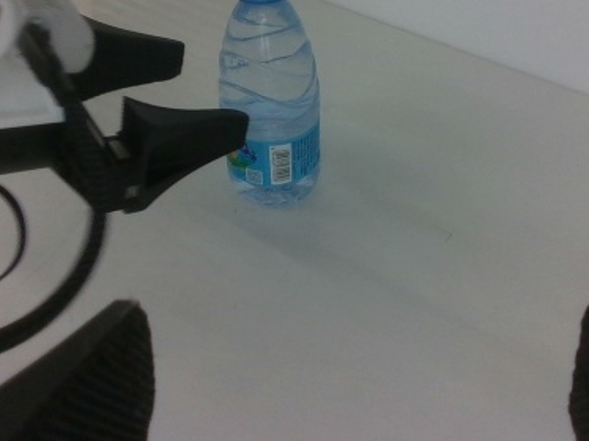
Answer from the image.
- How far must I translate sideways so my jaws align with the bottle? [inches]
= 1.6 left
- How far in the gripper's pointing direction does the bottle lie beyond the fingertips? [inches]
= 11.6
